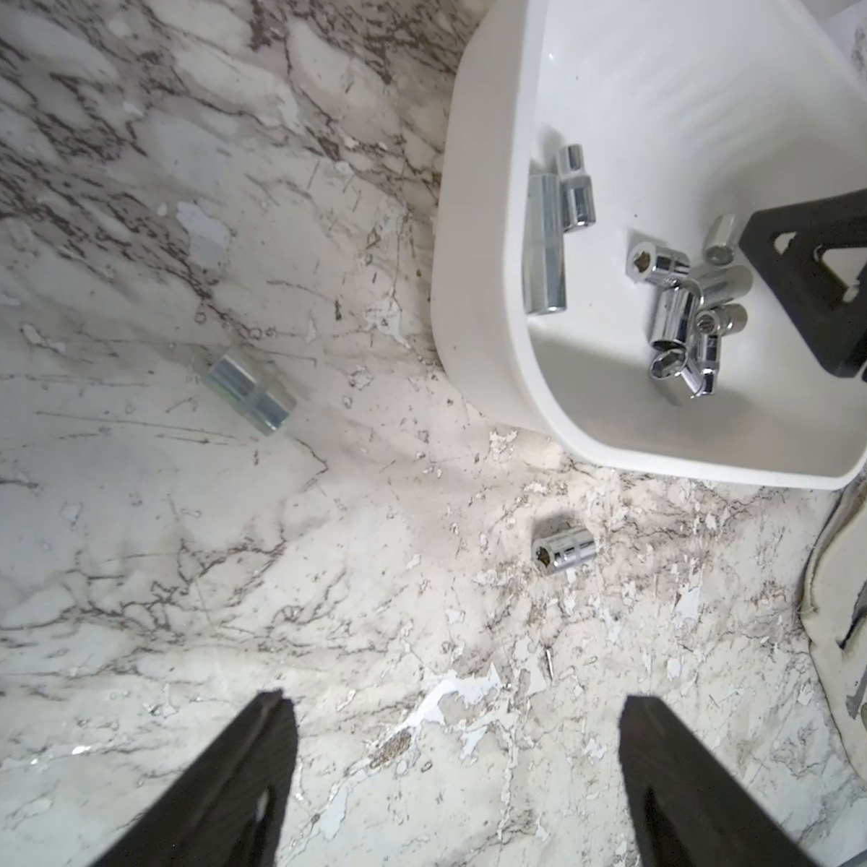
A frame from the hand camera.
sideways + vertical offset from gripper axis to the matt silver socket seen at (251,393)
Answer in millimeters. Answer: Move 59 millimeters left and 36 millimeters up.
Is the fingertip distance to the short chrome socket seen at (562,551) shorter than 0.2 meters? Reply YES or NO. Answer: YES
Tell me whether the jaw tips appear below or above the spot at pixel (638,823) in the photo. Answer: The jaw tips appear above the spot at pixel (638,823) in the photo.
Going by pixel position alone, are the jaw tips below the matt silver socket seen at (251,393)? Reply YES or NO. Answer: YES.
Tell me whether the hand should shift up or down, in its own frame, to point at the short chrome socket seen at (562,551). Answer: You'd move down.
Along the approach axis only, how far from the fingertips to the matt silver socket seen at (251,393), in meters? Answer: Roughly 0.070 meters ahead of the tips.
